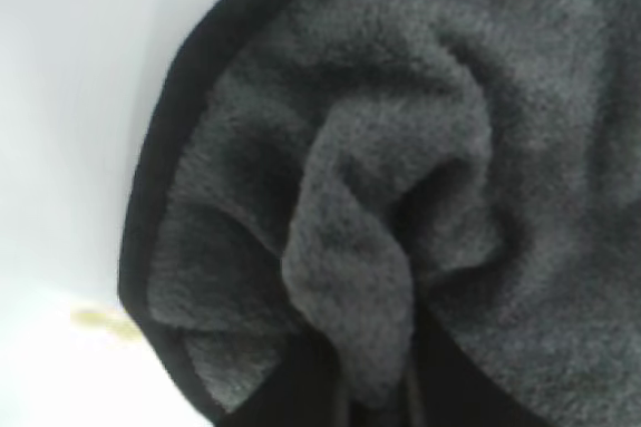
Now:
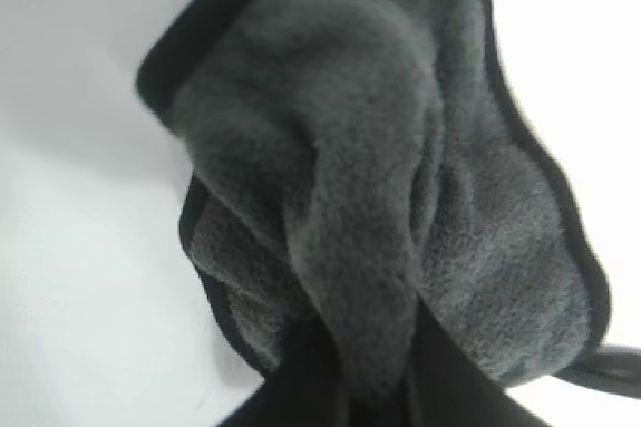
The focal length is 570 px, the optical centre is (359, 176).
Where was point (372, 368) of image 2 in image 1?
moved
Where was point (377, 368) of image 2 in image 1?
moved
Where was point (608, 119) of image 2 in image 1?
out of view
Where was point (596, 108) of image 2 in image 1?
out of view
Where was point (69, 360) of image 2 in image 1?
out of view
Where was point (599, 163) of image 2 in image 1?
out of view
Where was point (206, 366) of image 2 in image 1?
out of view
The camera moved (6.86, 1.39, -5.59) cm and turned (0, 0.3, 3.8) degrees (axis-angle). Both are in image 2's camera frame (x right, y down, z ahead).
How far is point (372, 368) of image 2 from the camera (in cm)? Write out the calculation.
Same point in image 1: it moved, so can't triangulate
Estimated depth: about 8.4 cm
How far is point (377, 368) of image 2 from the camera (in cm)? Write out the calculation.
Same point in image 1: it moved, so can't triangulate
Estimated depth: about 8.4 cm
